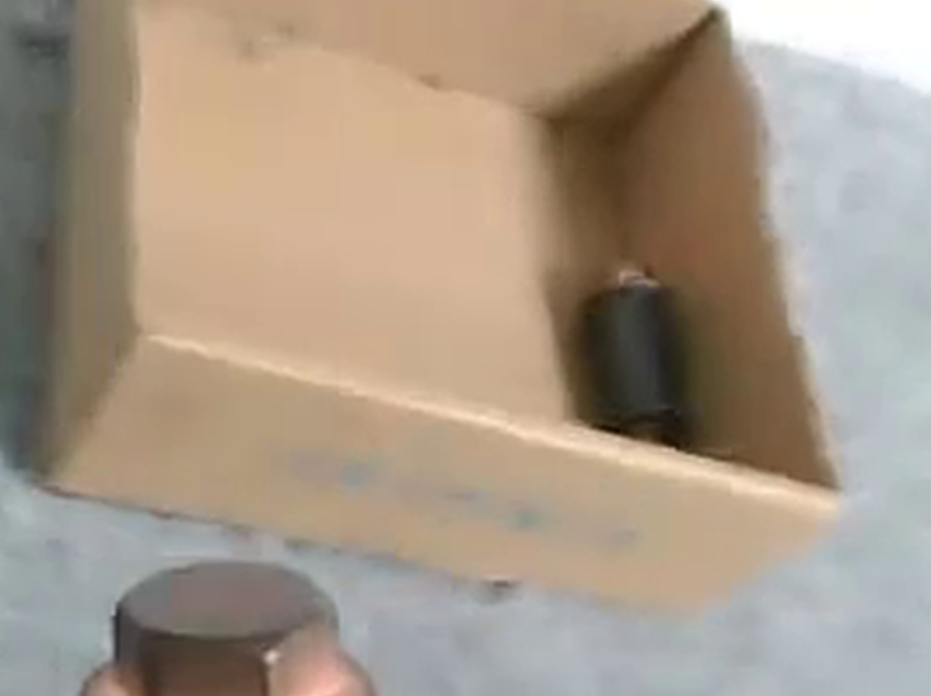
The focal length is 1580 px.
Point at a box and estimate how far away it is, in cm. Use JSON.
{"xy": [390, 120], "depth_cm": 39.5}
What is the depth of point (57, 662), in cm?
28.7
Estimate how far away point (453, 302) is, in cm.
37.2
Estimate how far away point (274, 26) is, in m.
0.390
